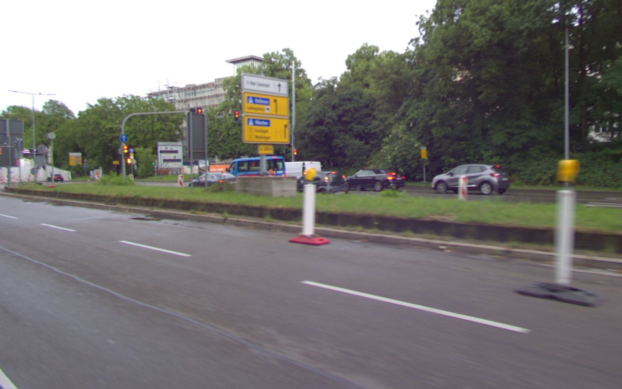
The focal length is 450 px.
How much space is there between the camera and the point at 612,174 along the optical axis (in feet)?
79.7

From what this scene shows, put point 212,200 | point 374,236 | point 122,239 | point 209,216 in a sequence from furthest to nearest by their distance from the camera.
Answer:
point 212,200 → point 209,216 → point 122,239 → point 374,236

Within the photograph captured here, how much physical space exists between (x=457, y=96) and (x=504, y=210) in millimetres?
28523

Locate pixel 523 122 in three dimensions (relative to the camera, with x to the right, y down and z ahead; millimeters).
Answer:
(14439, -4736, 29355)

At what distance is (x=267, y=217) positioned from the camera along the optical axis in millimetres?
13486

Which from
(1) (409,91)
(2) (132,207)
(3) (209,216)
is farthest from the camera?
(1) (409,91)

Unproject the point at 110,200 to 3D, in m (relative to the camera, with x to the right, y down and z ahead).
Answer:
(-9.36, 0.23, 22.13)

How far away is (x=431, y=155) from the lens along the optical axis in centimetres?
3257

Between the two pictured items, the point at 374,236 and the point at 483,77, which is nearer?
the point at 374,236

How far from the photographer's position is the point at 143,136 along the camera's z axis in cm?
8059

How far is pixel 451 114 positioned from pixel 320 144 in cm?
1301

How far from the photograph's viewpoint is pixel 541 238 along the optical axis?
7.90 m

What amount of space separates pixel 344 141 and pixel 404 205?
28785 mm

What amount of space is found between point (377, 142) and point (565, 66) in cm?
1726

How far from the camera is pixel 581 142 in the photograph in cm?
2971

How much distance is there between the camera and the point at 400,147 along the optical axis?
3299cm

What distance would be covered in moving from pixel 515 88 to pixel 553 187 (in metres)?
6.84

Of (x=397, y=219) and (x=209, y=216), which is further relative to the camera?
(x=209, y=216)

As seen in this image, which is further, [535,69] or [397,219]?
[535,69]

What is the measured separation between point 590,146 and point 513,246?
25519 mm

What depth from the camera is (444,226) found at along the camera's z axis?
9.34 m

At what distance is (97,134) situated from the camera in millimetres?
80087

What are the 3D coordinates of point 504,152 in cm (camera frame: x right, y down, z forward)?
(1347, -279, 3018)
